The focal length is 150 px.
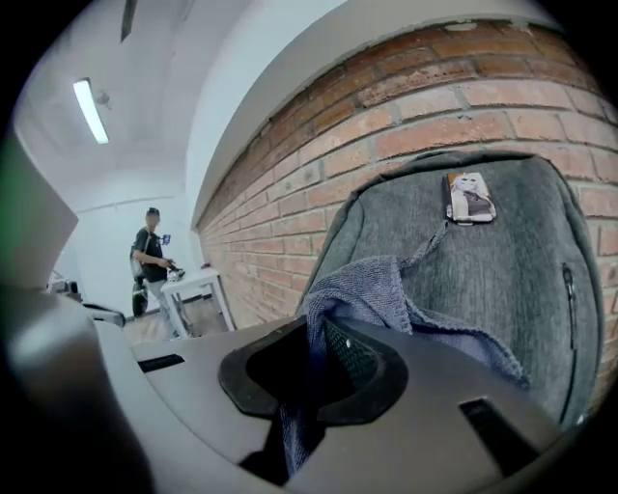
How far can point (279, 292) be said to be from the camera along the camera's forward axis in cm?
53.9

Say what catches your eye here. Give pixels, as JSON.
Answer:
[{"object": "backpack", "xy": [502, 270]}, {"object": "small tag", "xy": [467, 197]}, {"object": "cloth", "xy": [363, 294]}]

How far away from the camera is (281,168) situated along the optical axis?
0.403 m

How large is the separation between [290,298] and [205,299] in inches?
120.53

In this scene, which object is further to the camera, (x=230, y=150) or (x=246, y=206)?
(x=246, y=206)

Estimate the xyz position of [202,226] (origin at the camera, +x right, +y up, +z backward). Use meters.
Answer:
(-1.631, 0.278, -1.794)

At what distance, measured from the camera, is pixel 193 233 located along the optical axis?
2.440 metres

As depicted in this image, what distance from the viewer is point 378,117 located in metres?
0.204

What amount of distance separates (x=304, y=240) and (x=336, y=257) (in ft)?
0.776

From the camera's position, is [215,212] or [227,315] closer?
[215,212]

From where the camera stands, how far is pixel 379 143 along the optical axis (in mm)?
218

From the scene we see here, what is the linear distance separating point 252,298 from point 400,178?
86.2cm

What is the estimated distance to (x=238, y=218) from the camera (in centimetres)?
69.3

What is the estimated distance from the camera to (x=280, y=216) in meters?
0.448

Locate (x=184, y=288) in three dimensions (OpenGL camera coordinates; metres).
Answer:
(-1.266, -0.414, -1.112)

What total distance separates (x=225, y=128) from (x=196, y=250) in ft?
10.078

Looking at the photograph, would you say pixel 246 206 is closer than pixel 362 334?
No

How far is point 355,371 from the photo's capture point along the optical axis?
69 mm
